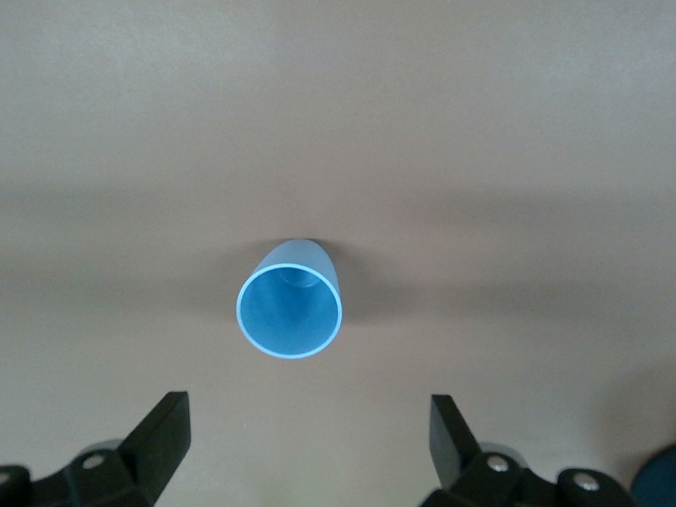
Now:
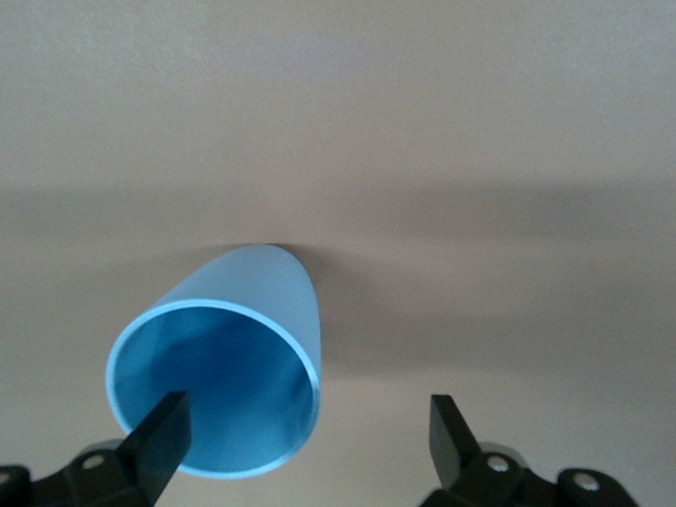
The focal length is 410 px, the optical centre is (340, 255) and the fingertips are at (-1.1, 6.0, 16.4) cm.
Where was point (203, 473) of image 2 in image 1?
[278, 354]
